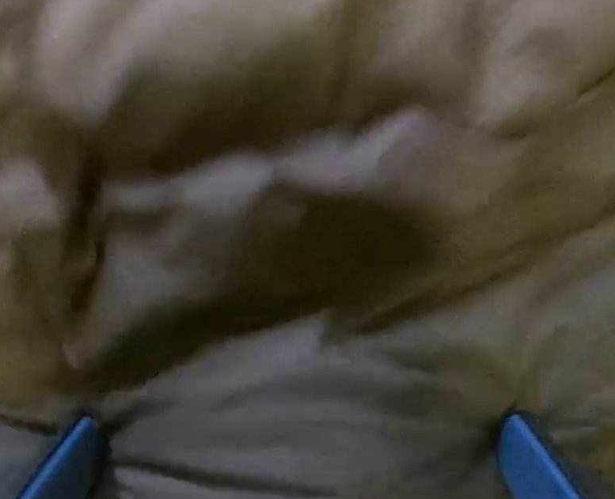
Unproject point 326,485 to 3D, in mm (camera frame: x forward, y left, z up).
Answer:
(96, -4, -51)

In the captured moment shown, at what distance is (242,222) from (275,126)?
0.021 metres

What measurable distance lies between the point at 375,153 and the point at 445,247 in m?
0.025

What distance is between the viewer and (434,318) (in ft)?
0.339

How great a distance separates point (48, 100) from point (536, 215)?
4.45 inches

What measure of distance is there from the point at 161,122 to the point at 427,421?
0.087 metres

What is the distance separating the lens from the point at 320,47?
0.096 meters

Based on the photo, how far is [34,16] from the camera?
0.099 meters

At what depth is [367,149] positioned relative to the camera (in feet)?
0.322

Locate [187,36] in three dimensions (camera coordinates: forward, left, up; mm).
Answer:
(94, 25, 46)

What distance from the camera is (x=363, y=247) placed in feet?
0.332

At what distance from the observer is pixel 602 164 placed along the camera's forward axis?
0.102 m

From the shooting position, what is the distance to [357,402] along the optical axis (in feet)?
0.326

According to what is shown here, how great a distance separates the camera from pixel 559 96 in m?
0.098

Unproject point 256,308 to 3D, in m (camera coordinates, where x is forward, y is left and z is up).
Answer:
(0.103, 0.011, -0.012)

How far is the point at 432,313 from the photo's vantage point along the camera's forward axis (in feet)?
0.339

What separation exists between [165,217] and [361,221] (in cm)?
4.1

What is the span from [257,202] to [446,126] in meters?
0.043
